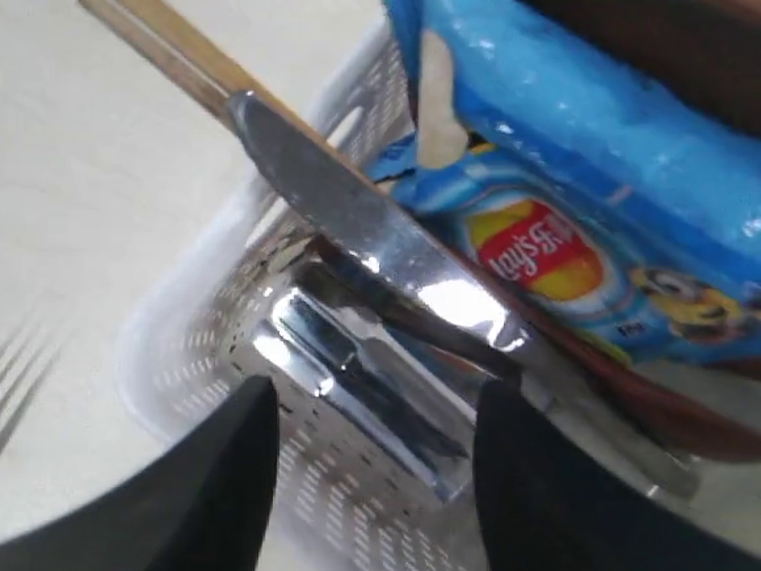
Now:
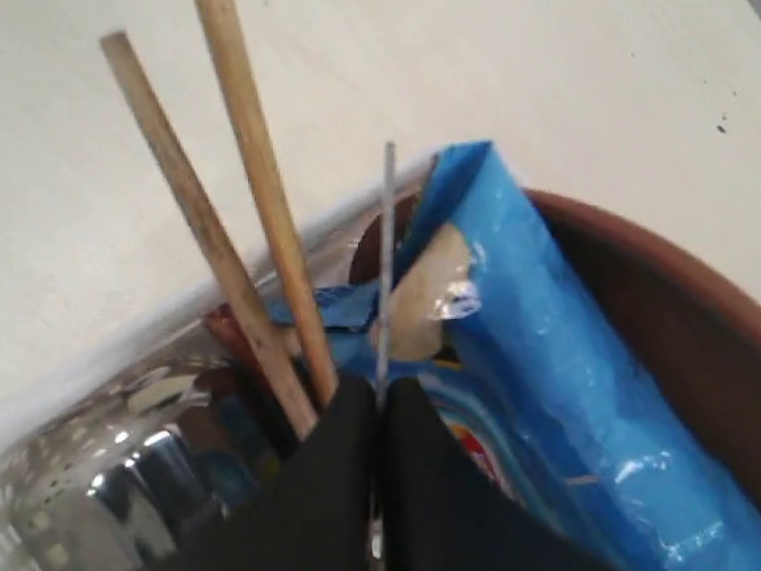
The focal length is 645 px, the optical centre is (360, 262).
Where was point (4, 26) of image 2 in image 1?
[70, 3]
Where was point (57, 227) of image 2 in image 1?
[161, 160]
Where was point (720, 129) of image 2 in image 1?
out of view
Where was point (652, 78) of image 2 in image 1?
out of view
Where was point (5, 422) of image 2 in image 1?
[170, 323]
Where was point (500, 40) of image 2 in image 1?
out of view
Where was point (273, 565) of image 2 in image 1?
on the gripper
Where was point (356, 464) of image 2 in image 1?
on the gripper
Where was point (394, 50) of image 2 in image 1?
out of view
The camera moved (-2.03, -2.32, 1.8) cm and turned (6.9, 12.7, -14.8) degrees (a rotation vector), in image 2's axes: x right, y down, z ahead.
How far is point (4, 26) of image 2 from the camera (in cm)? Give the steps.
Match in image 1: (70, 3)
Lens distortion: small
Corrected for the turn = (70, 3) rotated by (-6.9, -12.7, 14.8) degrees = (-26, -24)
Disparity in y = -24 − 26 = -50 px
Pixels from centre = -24 − 262 = -286 px
Depth = (focal length × move down − pixels from centre × move ahead) / disparity = (645 × (-2.32) − (-286) × 1.8) / (-50) = (-1496.4 − (-514.8)) / (-50) = -981.6 / (-50) = 19.6 cm
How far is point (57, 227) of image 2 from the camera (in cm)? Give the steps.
Match in image 1: (161, 160)
Lens distortion: small
Corrected for the turn = (161, 160) rotated by (-6.9, -12.7, 14.8) degrees = (23, 162)
Disparity in y = 162 − 227 = -65 px
Pixels from centre = 162 − 262 = -100 px
Depth = (focal length × move down − pixels from centre × move ahead) / disparity = (645 × (-2.32) − (-100) × 1.8) / (-65) = (-1496.4 − (-180)) / (-65) = -1316.4 / (-65) = 20.3 cm
